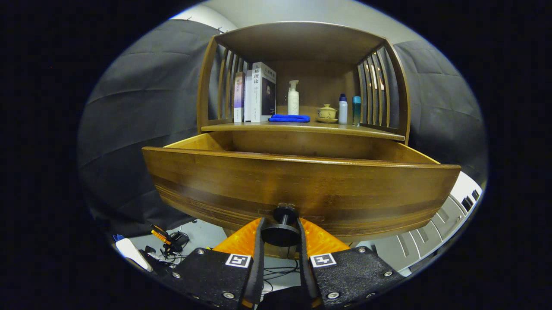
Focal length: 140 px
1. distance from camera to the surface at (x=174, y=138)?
720 millimeters
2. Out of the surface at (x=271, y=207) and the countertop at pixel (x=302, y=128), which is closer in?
the surface at (x=271, y=207)
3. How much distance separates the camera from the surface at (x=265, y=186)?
137 millimeters
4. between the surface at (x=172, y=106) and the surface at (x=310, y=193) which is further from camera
the surface at (x=172, y=106)
